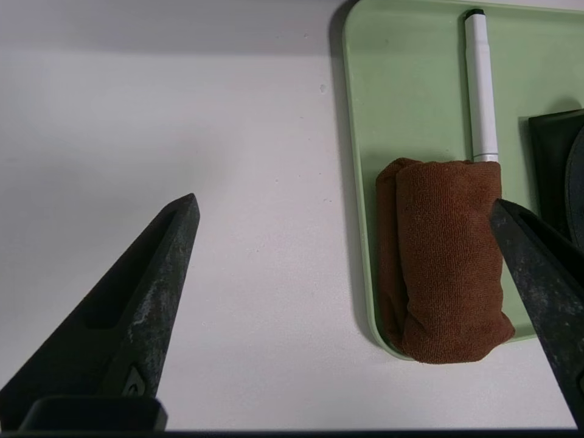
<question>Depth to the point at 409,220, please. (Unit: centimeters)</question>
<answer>24.6 centimeters</answer>
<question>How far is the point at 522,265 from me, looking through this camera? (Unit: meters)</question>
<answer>0.101 meters</answer>
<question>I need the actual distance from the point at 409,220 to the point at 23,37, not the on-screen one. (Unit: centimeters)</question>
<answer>26.3 centimeters</answer>
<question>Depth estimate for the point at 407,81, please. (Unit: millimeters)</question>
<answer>297 millimeters</answer>
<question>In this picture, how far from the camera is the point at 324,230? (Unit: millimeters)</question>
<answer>277 millimeters</answer>
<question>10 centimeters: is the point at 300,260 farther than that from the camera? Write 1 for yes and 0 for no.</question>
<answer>1</answer>
